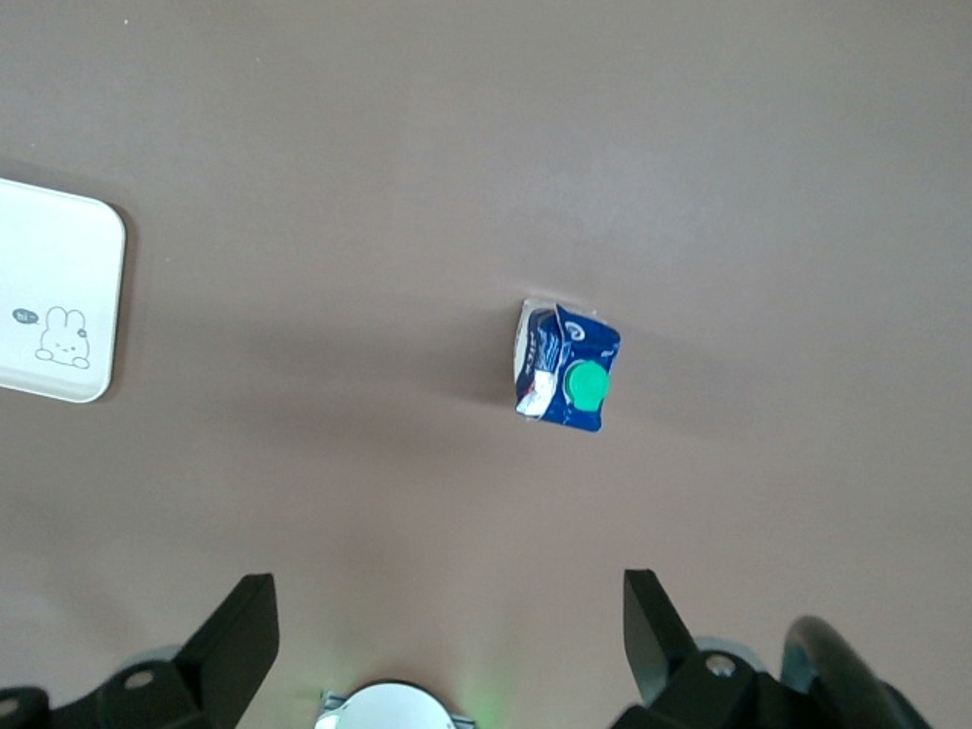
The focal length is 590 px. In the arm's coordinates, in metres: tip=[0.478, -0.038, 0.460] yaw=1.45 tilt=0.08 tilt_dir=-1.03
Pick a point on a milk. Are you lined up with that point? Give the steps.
Milk: pixel (567, 369)
Where the gripper would land: (501, 352)
Offset right in the image ≈ 0.053 m
Offset up in the image ≈ 0.013 m (measured in the arm's xy plane; from this camera angle, the point appears below the landing spot)
Image right, in the arm's axes = (cos(yaw), sin(yaw)) = (cos(1.45), sin(1.45)) = (0.121, 0.993)
Image up, in the arm's axes = (-sin(yaw), cos(yaw)) = (-0.993, 0.121)
Move = offset right * image right + offset up * image up = 0.053 * (0.121, 0.993) + 0.013 * (-0.993, 0.121) = (-0.006, 0.054) m
Goal = tip + move = (0.478, -0.038) + (-0.006, 0.054) = (0.472, 0.016) m
Distance to move = sqrt((-0.006)^2 + 0.054^2) = 0.054 m
Lined up (within 0.02 m)? 0.054 >= 0.02, so no
